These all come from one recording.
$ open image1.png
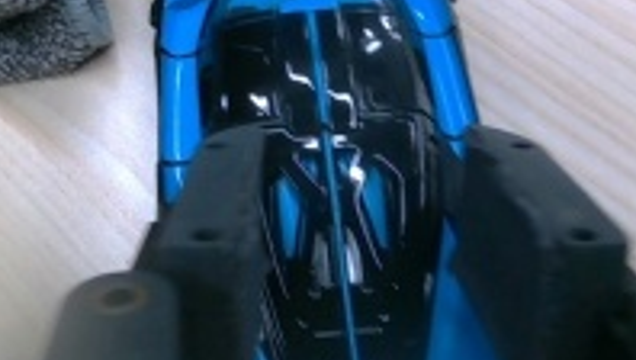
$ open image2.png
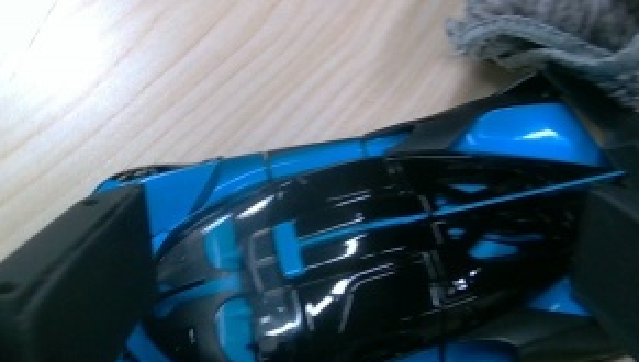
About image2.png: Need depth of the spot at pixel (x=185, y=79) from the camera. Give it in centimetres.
16.0

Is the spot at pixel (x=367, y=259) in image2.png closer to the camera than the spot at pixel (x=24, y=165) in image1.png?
Yes

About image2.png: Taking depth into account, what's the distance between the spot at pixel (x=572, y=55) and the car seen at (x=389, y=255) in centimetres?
7.8

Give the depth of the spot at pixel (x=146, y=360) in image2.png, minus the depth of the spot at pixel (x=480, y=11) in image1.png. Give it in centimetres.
-9.1

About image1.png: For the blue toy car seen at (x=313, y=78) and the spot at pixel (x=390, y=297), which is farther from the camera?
blue toy car seen at (x=313, y=78)

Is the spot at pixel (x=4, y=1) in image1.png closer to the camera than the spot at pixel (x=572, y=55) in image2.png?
No

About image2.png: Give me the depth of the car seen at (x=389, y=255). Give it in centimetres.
9.3

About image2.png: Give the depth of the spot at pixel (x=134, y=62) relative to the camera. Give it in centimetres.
16.4

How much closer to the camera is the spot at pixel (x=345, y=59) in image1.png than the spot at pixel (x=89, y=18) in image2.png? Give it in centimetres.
4.4

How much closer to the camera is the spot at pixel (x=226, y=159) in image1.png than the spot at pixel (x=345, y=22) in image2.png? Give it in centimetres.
8.6

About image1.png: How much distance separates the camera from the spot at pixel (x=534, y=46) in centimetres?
17.2

